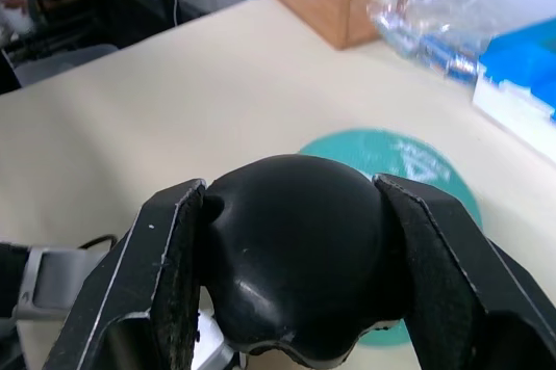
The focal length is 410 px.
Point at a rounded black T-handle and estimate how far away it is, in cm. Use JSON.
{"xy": [302, 263], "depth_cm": 7.5}
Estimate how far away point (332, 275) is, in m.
0.074
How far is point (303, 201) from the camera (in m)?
0.083
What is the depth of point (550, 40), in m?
0.515
